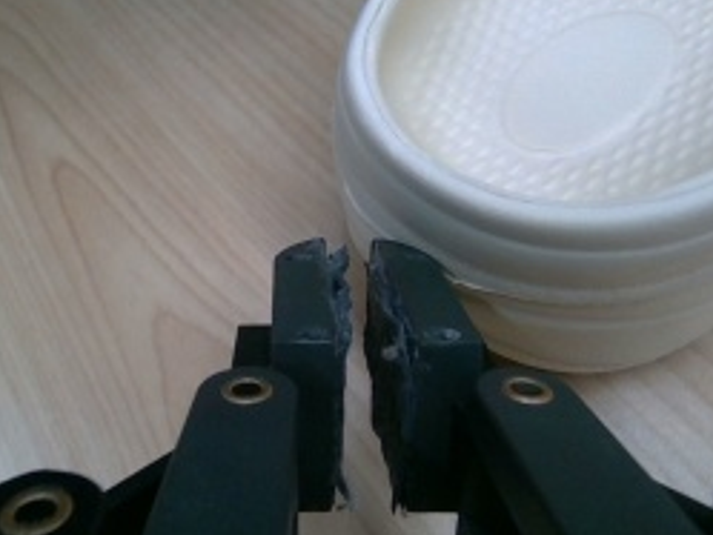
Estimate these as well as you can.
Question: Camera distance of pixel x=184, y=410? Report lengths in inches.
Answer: about 5.0 inches

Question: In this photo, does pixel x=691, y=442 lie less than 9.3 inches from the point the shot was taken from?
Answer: yes

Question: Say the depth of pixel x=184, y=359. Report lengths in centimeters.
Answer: about 13.3 centimeters

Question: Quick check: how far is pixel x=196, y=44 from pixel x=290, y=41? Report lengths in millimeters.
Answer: about 29 millimeters

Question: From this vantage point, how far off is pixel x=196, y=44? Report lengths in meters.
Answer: about 0.182 meters

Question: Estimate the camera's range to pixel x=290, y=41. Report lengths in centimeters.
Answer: about 17.9 centimeters

